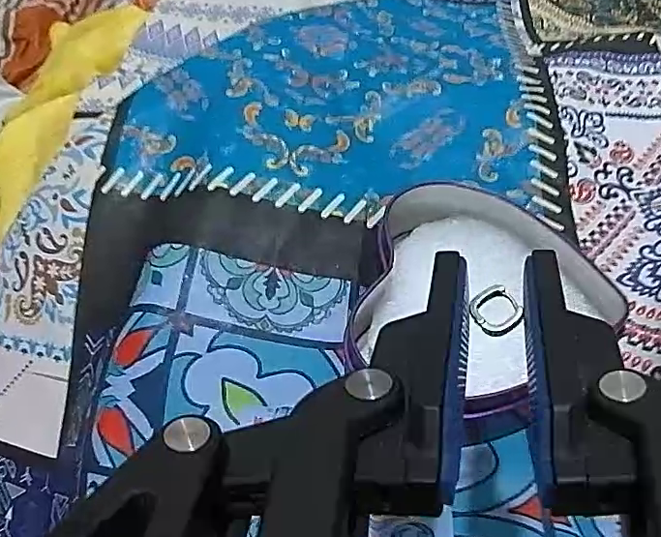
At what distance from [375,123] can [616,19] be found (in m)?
0.24

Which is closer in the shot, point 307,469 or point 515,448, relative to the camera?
point 307,469

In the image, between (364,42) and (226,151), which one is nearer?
(226,151)

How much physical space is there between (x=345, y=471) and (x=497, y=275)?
0.16 m

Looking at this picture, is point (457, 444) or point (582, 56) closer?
point (457, 444)

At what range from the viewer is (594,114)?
0.29 metres

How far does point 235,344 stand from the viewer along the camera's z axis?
22.6cm

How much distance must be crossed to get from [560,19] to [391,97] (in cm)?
19.0

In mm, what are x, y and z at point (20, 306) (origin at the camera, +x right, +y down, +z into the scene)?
(-148, 26, 255)

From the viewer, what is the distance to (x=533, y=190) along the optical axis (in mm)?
271

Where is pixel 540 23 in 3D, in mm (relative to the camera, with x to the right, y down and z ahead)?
(152, -180, 391)

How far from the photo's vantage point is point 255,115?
275 mm

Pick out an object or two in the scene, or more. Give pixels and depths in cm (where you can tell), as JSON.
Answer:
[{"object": "small silver ring", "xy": [495, 309]}, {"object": "white-lined jewelry box", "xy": [498, 244], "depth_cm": 22.9}]

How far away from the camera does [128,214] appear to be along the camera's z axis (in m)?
0.26

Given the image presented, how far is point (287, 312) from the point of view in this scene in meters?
0.24

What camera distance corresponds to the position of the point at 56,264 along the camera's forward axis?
0.845 feet

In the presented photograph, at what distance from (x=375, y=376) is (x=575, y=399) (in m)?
0.03

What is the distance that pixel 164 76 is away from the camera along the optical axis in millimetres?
289
